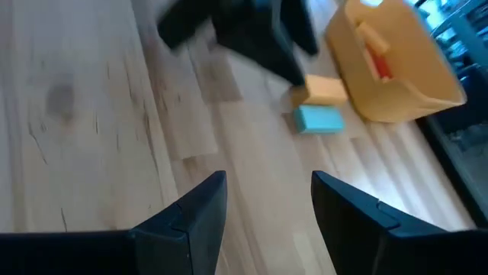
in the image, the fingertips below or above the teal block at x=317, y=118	below
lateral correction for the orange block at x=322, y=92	right
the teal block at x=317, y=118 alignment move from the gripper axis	right: 6.6 cm, down: 2.1 cm
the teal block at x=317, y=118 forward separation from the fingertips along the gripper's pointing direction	17.1 cm
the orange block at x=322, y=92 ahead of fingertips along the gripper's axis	18.4 cm
